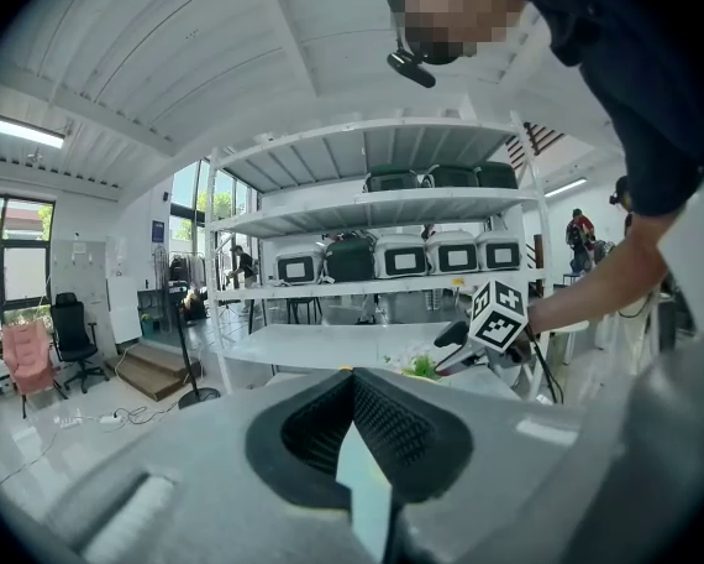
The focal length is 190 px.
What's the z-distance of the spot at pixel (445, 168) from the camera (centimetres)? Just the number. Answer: 84.7
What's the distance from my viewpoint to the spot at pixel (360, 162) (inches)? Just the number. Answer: 47.4
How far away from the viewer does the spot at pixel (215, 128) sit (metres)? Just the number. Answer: 1.400
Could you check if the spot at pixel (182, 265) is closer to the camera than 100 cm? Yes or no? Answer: No.
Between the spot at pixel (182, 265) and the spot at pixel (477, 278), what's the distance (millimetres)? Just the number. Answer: 5044
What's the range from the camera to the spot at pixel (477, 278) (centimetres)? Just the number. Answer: 79.1
